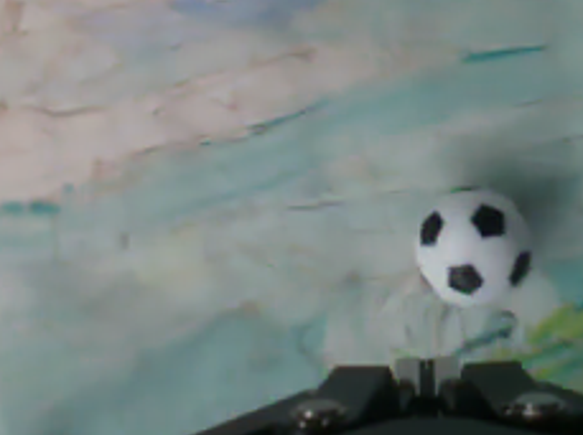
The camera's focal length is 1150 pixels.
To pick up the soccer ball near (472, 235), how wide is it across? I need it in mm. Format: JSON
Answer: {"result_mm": 32}
